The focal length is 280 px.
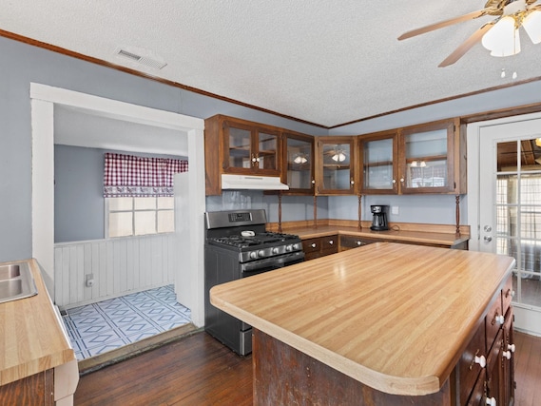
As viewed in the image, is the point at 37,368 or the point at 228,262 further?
the point at 228,262

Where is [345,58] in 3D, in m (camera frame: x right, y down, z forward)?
(0.59, -1.12, 2.18)

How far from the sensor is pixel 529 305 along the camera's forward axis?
2608 millimetres

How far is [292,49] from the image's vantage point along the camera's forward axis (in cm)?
208

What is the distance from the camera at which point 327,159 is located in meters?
3.75

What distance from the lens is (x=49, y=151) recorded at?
2.12m

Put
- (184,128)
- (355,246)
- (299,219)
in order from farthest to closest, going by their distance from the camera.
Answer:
(299,219)
(355,246)
(184,128)

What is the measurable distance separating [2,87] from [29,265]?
47.3 inches

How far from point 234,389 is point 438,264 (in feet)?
5.11

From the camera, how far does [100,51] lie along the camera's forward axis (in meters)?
2.17

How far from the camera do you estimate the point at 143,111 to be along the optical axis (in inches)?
99.2

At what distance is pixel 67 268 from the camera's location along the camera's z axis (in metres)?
3.65

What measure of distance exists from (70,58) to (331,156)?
2.82 meters

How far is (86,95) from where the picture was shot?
2248mm

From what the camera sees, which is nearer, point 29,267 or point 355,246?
point 29,267

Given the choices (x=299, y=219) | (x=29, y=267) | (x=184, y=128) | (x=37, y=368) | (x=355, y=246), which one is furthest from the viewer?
(x=299, y=219)

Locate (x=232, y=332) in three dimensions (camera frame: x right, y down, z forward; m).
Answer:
(-0.32, 1.10, 2.43)

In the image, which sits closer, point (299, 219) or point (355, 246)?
point (355, 246)

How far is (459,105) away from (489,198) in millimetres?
1044

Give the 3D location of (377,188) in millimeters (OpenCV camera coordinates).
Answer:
(1329, -176, 3455)

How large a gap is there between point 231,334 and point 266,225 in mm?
1414

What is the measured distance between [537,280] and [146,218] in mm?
4937

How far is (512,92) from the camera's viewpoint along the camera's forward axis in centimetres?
265
